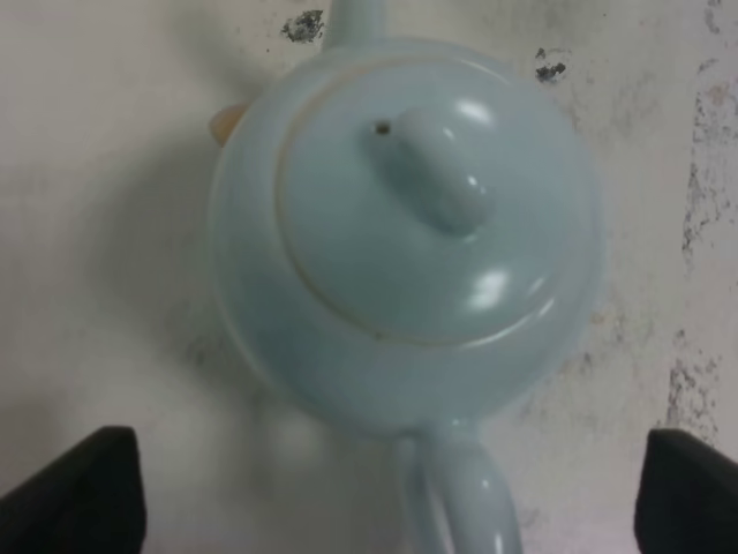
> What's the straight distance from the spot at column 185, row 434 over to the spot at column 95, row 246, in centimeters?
About 5.0 centimeters apart.
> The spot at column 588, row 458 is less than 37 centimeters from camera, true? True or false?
true
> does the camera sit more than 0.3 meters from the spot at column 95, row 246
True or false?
false
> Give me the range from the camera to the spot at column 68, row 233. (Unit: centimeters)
Around 17.0 centimeters.
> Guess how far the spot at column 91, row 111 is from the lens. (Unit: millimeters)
About 179 millimeters from the camera.
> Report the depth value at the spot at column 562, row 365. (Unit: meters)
Around 0.178 meters.
